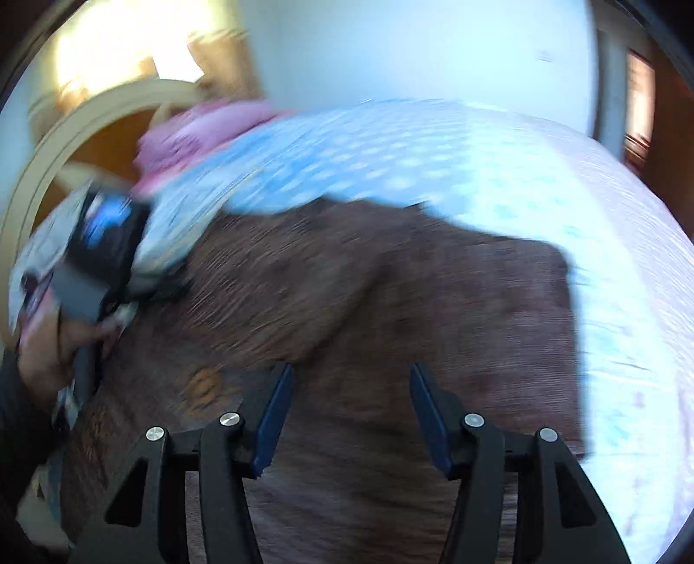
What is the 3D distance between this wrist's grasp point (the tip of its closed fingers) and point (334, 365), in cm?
2.8

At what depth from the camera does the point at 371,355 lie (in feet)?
0.51

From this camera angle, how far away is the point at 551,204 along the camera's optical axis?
0.25 m

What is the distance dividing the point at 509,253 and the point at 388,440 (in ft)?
0.54

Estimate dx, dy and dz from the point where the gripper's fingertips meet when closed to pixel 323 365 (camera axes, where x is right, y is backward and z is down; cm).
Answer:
(-1.7, -2.6, 0.4)

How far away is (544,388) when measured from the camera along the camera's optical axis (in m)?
0.12

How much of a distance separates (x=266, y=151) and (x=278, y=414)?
0.61 m

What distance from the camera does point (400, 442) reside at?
11.9cm

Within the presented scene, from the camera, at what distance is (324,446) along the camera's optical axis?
12.4 centimetres

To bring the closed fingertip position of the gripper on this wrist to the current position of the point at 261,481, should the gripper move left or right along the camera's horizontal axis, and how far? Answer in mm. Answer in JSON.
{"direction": "left", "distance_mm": 49}

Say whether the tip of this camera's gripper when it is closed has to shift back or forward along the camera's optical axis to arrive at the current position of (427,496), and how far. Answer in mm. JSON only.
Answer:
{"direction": "back", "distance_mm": 31}

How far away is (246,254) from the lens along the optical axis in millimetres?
255

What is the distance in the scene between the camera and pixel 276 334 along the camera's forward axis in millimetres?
178

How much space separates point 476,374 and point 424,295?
0.213 ft

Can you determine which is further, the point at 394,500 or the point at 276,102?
the point at 276,102

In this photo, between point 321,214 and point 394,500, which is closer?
point 394,500

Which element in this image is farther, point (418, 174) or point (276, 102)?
point (276, 102)

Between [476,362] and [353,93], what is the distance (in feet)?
7.25

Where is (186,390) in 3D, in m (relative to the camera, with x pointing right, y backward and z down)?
(-0.119, -0.160, 0.066)

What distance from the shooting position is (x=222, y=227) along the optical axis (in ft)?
0.99

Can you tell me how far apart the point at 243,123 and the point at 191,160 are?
0.36 metres

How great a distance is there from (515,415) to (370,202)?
0.23 metres

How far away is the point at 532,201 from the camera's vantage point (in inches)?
10.02

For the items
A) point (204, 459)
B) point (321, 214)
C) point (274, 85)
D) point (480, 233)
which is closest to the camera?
point (204, 459)

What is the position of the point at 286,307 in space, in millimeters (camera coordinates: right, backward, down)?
(-47, -193, 7)

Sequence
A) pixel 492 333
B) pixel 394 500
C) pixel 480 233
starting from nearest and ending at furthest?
pixel 394 500 < pixel 492 333 < pixel 480 233

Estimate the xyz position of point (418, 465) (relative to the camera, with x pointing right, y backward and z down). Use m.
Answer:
(0.034, -0.110, 0.082)
